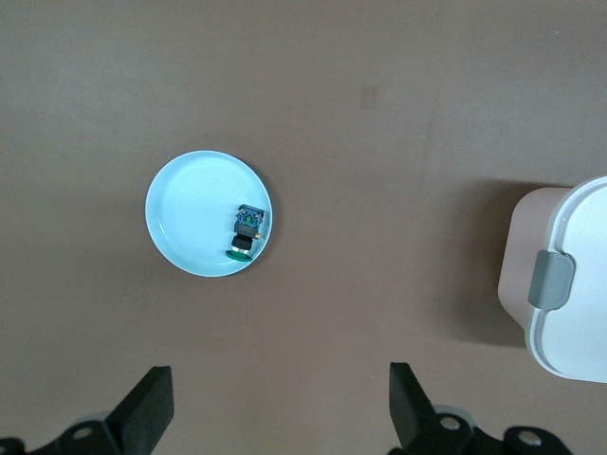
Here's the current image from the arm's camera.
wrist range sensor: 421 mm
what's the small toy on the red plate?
the plate is light blue, not red

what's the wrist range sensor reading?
it's reading 421 mm.

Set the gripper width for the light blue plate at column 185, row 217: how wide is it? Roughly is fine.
18 centimetres

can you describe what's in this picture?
a small dark toy-like figure with a green base lies on a light blue plate, with a white lidded container off to the right and black gripper fingers at the bottom.

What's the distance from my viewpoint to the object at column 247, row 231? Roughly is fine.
51 centimetres

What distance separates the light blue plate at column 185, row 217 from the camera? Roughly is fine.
54 centimetres

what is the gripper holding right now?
nothing, it's empty

